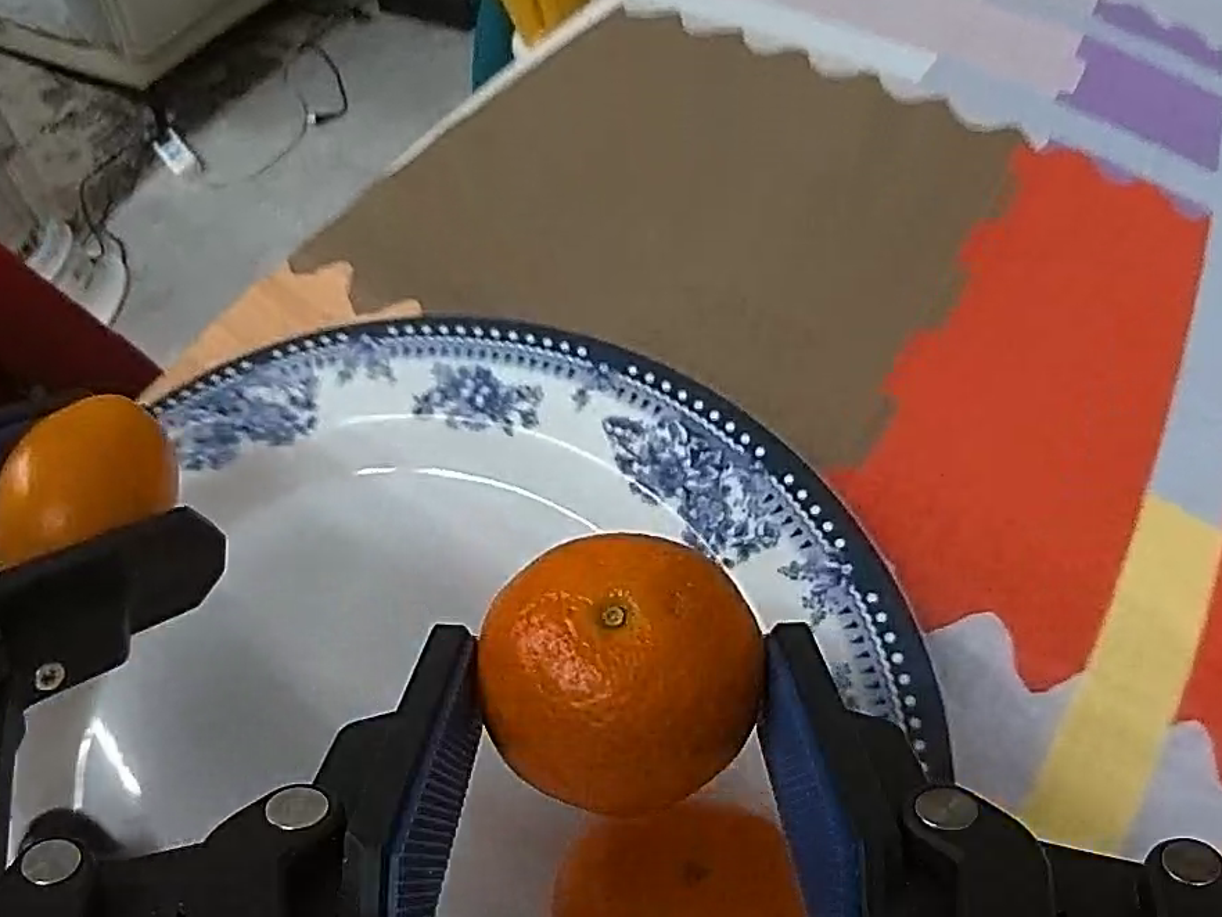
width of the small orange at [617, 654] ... 4 centimetres
